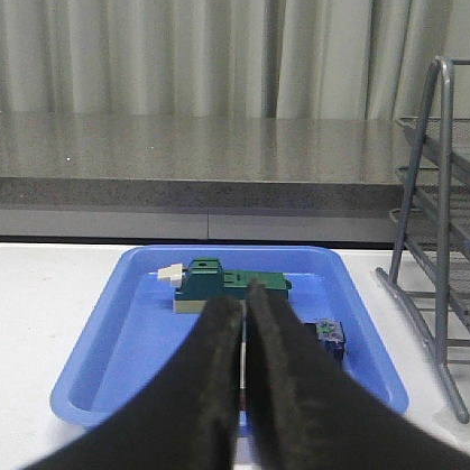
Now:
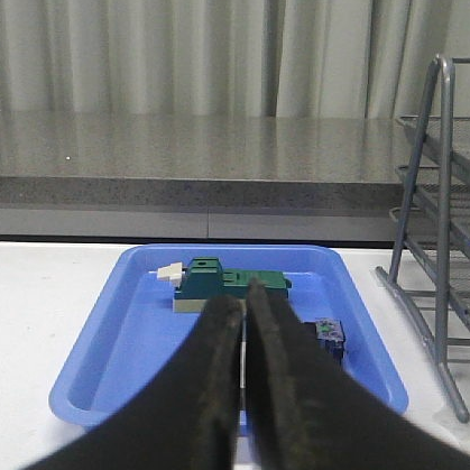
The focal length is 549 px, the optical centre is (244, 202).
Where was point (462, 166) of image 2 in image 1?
[462, 167]
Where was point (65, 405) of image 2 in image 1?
[66, 405]
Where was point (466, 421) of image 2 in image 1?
[465, 421]
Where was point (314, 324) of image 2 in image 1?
[314, 325]
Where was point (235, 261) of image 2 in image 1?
[235, 262]
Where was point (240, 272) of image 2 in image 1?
[241, 272]
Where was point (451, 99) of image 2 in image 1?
[451, 100]
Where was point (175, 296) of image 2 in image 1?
[176, 297]
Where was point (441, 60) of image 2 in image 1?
[440, 61]
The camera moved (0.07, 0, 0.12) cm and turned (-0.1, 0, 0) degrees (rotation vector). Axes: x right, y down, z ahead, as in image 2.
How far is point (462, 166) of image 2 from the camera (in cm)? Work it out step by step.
In image 1: (462, 167)
Lens distortion: small
With the camera's turn undone = (462, 167) rotated by (0.1, 0, 0) degrees = (462, 166)
Parallax in x = 462 - 462 = 0 px, too small to triangulate
Estimated depth ≈ 44.7 cm
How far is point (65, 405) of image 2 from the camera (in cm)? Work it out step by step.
In image 1: (66, 405)
Lens distortion: small
With the camera's turn undone = (66, 405) rotated by (0.1, 0, 0) degrees = (66, 404)
Parallax in x = 66 - 65 = 1 px, too small to triangulate
Estimated depth ≈ 39.0 cm
